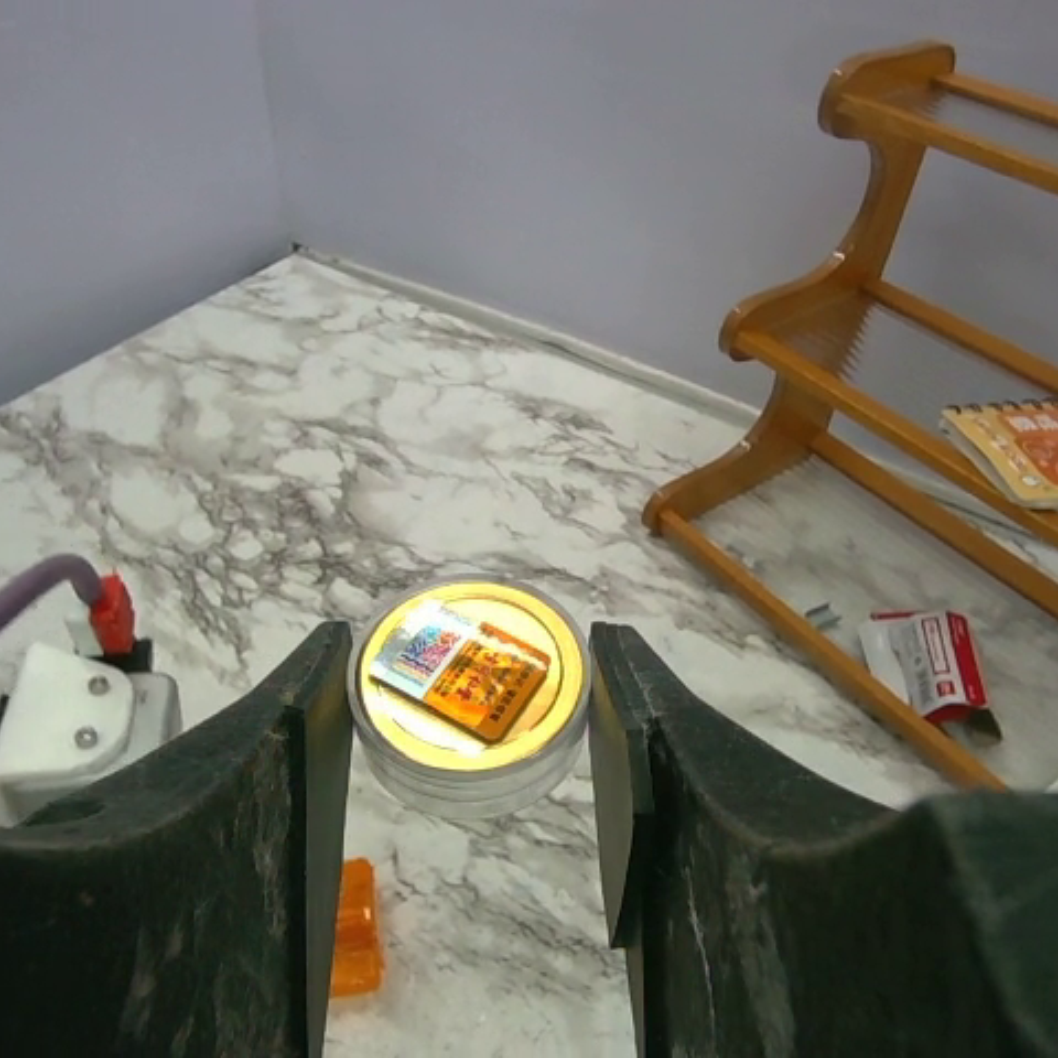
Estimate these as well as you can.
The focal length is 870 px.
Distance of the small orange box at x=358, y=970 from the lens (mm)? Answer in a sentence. The distance between the lens and the small orange box at x=358, y=970 is 397 mm.
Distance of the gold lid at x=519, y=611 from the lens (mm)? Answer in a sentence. The distance between the lens and the gold lid at x=519, y=611 is 147 mm.
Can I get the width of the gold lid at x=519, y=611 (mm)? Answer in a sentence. For the gold lid at x=519, y=611, the width is 36 mm.
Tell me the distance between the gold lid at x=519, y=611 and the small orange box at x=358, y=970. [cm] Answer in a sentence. In the real scene, the gold lid at x=519, y=611 and the small orange box at x=358, y=970 are separated by 32 cm, point to point.
